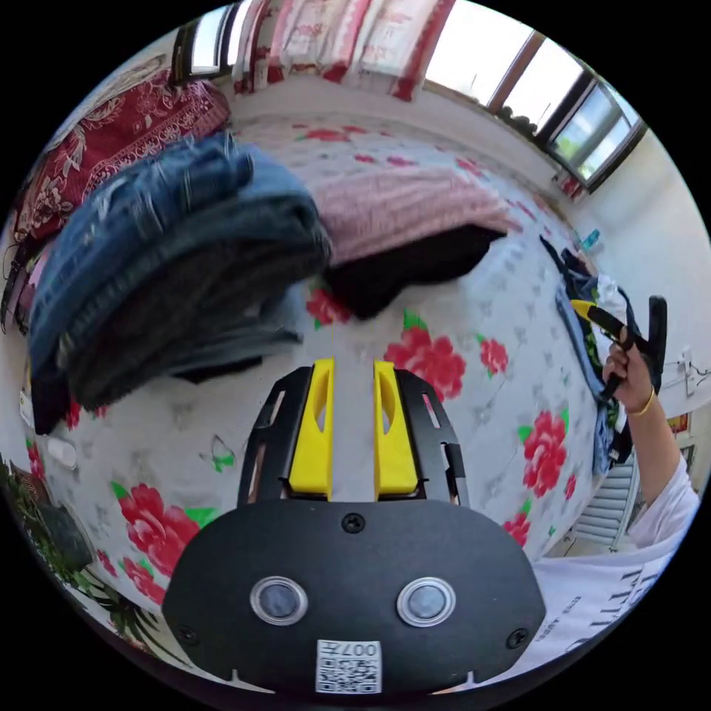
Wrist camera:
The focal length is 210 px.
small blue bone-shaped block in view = No
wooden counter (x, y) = No wooden counter in view
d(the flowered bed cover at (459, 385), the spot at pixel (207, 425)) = 40 cm
